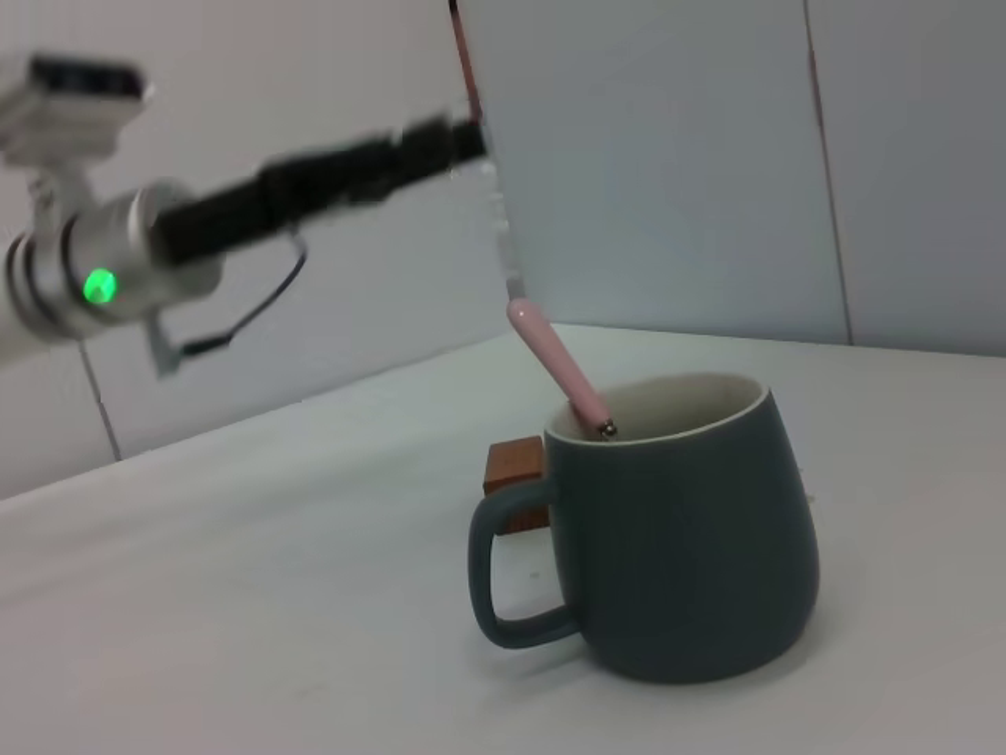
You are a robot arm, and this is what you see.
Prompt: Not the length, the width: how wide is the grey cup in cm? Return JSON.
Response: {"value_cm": 11.9}

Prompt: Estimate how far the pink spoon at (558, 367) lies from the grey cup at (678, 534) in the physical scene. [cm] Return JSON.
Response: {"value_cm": 8.5}

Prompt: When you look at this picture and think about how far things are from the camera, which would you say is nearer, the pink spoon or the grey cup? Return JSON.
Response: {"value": "grey cup"}

